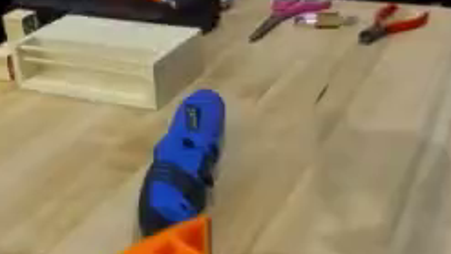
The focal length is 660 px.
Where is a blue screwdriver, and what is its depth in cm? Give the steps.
Pixel: (181, 156)
Edge pixels: (152, 155), (213, 173)
Size in pixels = √((213 − 152)² + (173 − 155)²) = 64 px
Physical size ≈ 5.1 cm
Depth = focal length × physical size / size in pixels = 660 × 5.1 / 64 = 52.6 cm
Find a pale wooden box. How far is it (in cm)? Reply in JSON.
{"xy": [99, 57], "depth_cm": 71.4}
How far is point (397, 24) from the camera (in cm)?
84.8
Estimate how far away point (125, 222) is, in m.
0.520
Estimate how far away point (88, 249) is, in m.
0.492
